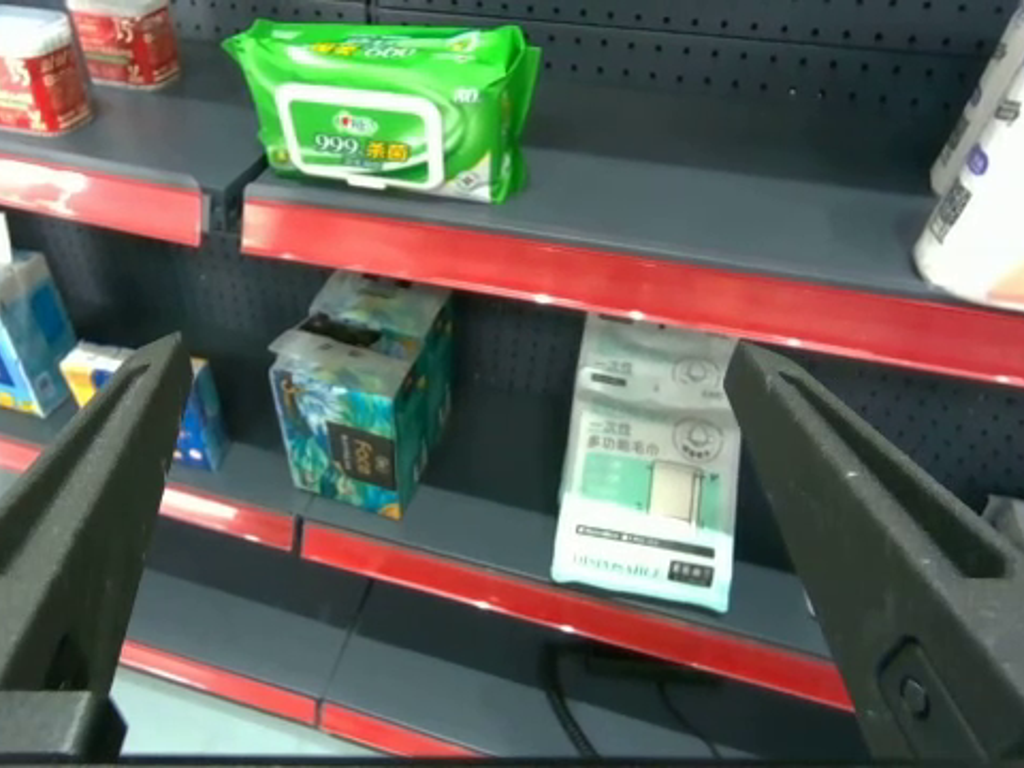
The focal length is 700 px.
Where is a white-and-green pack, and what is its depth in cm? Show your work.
Pixel: (651, 461)
Edges: (569, 451), (738, 475)
Size in the image = sqrt((738 - 569)^2 + (475 - 451)^2) = 171 px
True size: about 17.2 cm
Distance = focal length * true size / size in the image = 700 * 17.2 / 171 = 70.4 cm
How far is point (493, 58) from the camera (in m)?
0.431
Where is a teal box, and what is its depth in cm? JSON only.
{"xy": [359, 395], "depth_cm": 65.3}
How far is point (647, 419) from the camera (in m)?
0.740
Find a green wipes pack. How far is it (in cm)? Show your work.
Pixel: (380, 107)
Edges: (255, 108), (528, 114)
Size in the image = sqrt((528 - 255)^2 + (114 - 108)^2) = 273 px
True size: about 18.5 cm
Distance = focal length * true size / size in the image = 700 * 18.5 / 273 = 47.4 cm
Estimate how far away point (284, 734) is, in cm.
103.9
